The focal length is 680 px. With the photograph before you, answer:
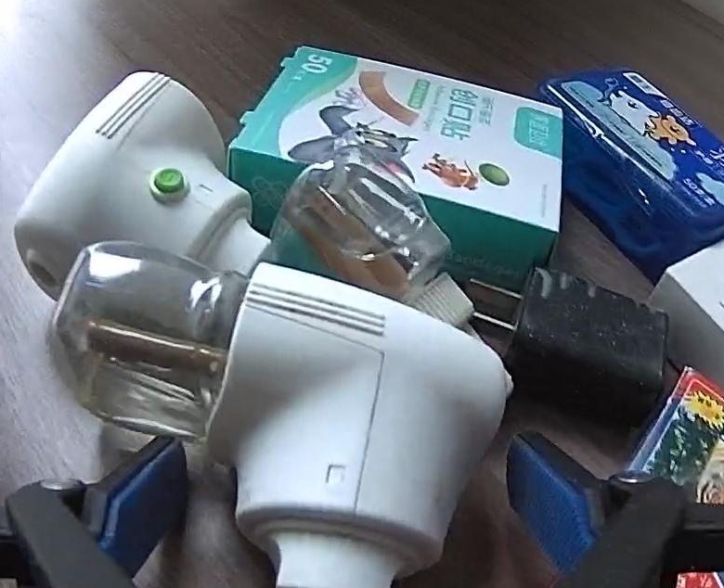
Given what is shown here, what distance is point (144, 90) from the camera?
173mm

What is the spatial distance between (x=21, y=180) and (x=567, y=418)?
0.639ft

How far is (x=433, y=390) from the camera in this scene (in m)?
0.120

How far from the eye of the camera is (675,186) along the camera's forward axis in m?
0.209

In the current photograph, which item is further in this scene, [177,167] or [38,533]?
[177,167]

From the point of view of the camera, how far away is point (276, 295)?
12.2 cm

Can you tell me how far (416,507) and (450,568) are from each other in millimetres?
49

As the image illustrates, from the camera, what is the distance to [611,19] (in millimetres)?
373

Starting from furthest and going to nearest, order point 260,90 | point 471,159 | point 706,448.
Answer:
point 260,90
point 471,159
point 706,448

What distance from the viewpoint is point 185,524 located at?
0.151 meters

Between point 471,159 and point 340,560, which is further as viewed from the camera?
point 471,159

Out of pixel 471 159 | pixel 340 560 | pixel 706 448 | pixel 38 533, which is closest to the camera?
pixel 38 533

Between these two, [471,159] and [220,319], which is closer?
[220,319]

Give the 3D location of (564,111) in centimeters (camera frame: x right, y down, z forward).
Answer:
(7.4, -6.6, 23.8)

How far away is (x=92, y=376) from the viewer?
127 millimetres

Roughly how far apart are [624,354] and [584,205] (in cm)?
8.4

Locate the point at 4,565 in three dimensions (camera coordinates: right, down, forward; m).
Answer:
(-0.047, 0.036, 0.078)

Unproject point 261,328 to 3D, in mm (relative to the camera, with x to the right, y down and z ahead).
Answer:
(-17, 6, 120)

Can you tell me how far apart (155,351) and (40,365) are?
0.069 m

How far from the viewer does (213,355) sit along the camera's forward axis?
12.5 centimetres

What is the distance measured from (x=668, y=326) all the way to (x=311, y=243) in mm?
103

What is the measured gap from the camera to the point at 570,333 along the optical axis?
176mm
